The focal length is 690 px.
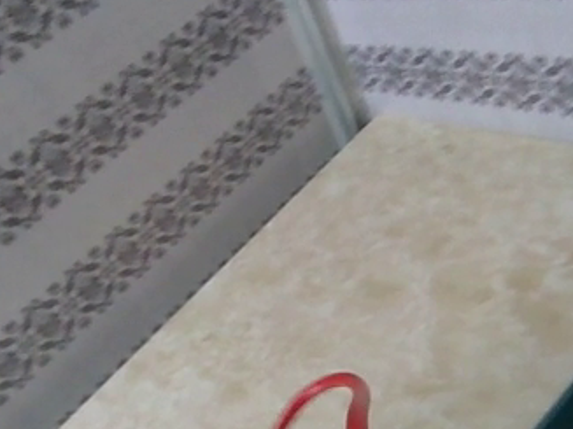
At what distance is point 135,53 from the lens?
78.4 cm

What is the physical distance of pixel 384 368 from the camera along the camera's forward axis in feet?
2.038

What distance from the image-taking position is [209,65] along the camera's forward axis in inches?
33.40

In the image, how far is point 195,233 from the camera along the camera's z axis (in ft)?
2.879

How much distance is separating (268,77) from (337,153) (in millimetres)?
162

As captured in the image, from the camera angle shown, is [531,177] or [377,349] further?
[531,177]

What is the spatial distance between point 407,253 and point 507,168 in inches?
6.15

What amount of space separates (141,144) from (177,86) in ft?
0.261

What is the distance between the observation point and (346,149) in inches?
36.84

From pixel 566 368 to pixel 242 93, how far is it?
52.3cm

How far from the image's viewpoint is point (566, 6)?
2.172ft

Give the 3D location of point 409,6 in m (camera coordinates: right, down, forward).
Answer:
(0.140, -0.234, 0.805)

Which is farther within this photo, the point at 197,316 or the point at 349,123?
the point at 349,123

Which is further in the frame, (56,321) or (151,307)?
(151,307)

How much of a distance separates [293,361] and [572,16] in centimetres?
42.9

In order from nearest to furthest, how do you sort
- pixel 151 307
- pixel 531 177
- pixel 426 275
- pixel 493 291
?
pixel 493 291
pixel 426 275
pixel 531 177
pixel 151 307

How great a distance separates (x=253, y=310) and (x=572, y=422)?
388mm

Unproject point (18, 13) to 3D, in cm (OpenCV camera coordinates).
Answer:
(-25.0, -18.6, 70.0)

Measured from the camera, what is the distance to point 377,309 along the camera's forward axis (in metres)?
0.685

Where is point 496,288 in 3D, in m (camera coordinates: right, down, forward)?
(0.200, 0.070, 0.640)

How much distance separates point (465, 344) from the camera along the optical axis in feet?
1.981

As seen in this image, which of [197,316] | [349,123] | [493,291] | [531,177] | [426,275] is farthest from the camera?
[349,123]

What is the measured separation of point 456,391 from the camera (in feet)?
1.867
